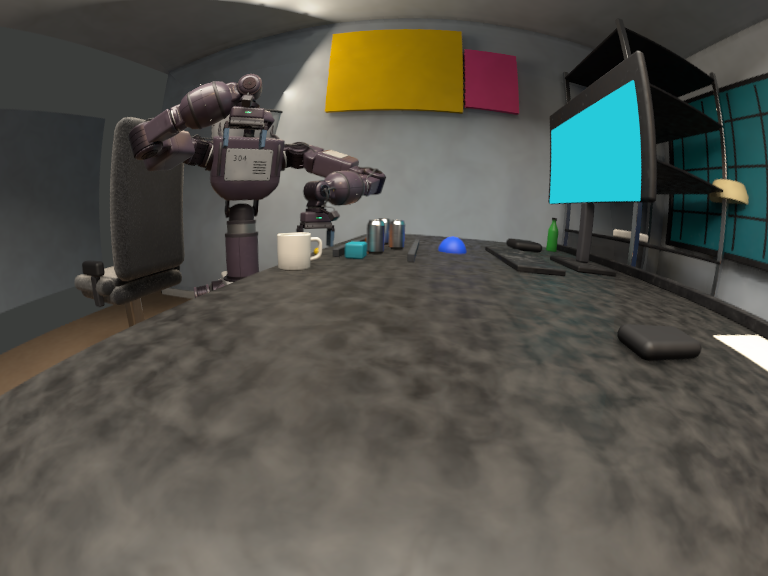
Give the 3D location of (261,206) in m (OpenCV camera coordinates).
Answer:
(-1.089, -0.724, 2.396)

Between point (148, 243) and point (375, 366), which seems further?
point (148, 243)

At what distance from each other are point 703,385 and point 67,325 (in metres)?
3.752

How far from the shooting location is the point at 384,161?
2.160 metres

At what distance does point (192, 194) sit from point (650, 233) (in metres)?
4.490

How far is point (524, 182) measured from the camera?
6.667ft

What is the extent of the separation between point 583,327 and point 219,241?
9.614 ft

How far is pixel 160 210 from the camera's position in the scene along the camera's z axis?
124.6 cm

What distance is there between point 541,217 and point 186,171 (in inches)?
133.63

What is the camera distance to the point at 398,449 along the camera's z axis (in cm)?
18.1

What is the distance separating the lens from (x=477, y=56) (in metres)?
1.762

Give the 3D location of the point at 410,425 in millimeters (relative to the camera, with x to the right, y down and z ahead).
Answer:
(20, 105, 207)

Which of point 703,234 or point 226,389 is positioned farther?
point 703,234

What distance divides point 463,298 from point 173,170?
168.1cm

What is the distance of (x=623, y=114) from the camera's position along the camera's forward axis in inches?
25.10

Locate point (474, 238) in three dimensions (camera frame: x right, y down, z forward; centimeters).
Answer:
(70.7, -38.7, 220.7)

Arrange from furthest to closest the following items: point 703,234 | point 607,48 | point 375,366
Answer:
1. point 703,234
2. point 607,48
3. point 375,366

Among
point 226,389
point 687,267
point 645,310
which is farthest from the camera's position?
point 687,267

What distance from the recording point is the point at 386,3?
1.581 meters

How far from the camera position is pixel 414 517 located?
126 millimetres

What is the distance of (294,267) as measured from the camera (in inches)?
28.24

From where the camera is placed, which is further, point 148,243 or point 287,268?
point 148,243

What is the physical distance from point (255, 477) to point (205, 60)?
3.709 metres
